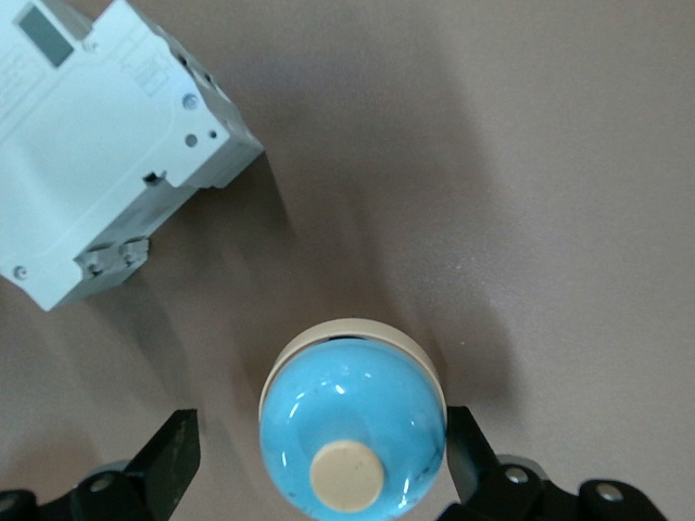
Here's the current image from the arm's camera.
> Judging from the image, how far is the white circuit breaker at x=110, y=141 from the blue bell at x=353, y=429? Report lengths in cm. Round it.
10 cm
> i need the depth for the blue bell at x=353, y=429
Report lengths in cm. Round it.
11 cm
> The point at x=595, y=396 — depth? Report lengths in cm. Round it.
15 cm
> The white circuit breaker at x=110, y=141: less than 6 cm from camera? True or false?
false
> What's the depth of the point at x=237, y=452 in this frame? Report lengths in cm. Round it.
16 cm
